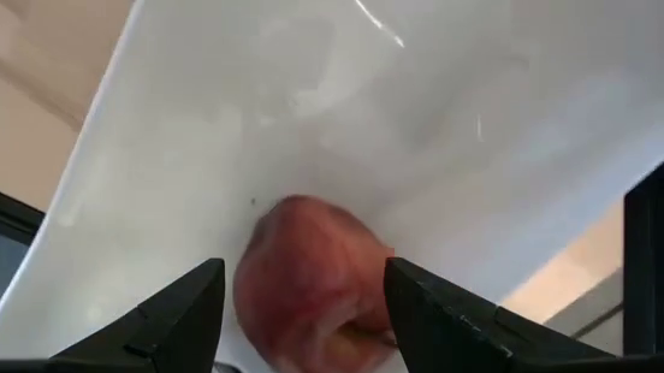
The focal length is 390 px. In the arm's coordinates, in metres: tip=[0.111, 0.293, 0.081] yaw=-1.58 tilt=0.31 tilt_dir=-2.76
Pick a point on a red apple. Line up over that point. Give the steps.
Red apple: at (309, 302)
Going straight down, the gripper lands at: (280, 146)
Gap right in the picture ≈ 0.001 m
Gap up in the picture ≈ -0.024 m
Picture right, in the arm's axes = (cos(yaw), sin(yaw)) = (cos(-1.58), sin(-1.58)) = (-0.009, -1.000)
Picture up, in the arm's axes = (-sin(yaw), cos(yaw)) = (1.000, -0.009)
Move = gap right * picture right + gap up * picture up = 0.001 * (-0.009, -1.000) + (-0.024) * (1.000, -0.009) = (-0.024, -0.001) m
Target = tip + move = (0.111, 0.293) + (-0.024, -0.001) = (0.087, 0.292) m
Length of the move = sqrt((-0.024)^2 + (-0.001)^2) = 0.024 m
Lined up before the move (within 0.02 m)? 0.024 >= 0.02, so no
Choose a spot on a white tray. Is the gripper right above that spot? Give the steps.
White tray: at (454, 112)
Going straight down, the gripper lands at: (280, 146)
Gap right in the picture ≈ 0.079 m
Gap up in the picture ≈ 0.011 m
Picture right, in the arm's axes = (cos(yaw), sin(yaw)) = (cos(-1.58), sin(-1.58)) = (-0.009, -1.000)
Picture up, in the arm's axes = (-sin(yaw), cos(yaw)) = (1.000, -0.009)
Move = gap right * picture right + gap up * picture up = 0.079 * (-0.009, -1.000) + 0.011 * (1.000, -0.009) = (0.010, -0.079) m
Target = tip + move = (0.111, 0.293) + (0.010, -0.079) = (0.121, 0.214) m
Length of the move = sqrt(0.010^2 + (-0.079)^2) = 0.080 m
Lined up (within 0.02 m)? 0.080 >= 0.02, so no
